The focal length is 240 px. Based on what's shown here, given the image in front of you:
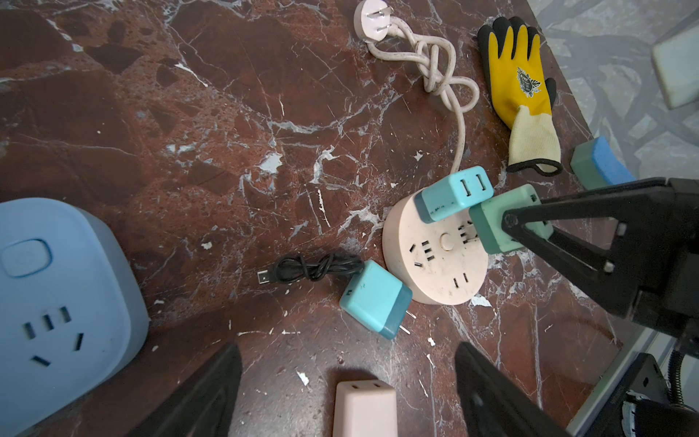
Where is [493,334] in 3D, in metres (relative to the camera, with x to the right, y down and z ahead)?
(0.151, 0.113, 0.252)

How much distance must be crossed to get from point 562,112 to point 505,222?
1.261ft

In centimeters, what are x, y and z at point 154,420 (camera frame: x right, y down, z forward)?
(-4.8, 4.7, 6.1)

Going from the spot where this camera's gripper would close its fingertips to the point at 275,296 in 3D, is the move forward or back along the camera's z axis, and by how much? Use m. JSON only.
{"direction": "forward", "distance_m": 0.089}

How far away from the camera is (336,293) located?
0.660 ft

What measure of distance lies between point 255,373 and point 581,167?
1.658 feet

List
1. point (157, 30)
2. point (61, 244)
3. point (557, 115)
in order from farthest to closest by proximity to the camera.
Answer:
point (557, 115) > point (157, 30) > point (61, 244)

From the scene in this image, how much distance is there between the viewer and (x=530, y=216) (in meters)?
0.17

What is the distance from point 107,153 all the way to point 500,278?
1.201ft

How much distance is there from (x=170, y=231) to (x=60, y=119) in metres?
0.10

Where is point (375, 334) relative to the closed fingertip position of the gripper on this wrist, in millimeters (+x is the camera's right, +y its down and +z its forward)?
(23, 42, 110)

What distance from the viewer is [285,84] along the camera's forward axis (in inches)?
9.02

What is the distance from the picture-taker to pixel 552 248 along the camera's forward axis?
0.17m

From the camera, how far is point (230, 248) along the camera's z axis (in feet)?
0.59

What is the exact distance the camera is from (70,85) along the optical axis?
0.17 m

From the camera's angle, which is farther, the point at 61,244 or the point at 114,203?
the point at 114,203

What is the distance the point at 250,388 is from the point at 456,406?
17.9cm

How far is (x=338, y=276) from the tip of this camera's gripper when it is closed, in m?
0.11

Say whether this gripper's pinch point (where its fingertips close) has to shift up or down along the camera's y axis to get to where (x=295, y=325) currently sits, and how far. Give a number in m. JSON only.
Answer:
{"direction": "down", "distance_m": 0.025}

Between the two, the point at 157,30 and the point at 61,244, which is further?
the point at 157,30

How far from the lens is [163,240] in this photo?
0.544ft

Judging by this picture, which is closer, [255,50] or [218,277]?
[218,277]

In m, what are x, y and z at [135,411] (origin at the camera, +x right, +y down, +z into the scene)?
(-0.123, 0.106, 0.142)

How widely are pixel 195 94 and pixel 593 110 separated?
667 millimetres

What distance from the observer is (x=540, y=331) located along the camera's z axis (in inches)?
10.99

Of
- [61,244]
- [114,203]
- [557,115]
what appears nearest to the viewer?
[61,244]

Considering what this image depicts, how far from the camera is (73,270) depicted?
0.12 m
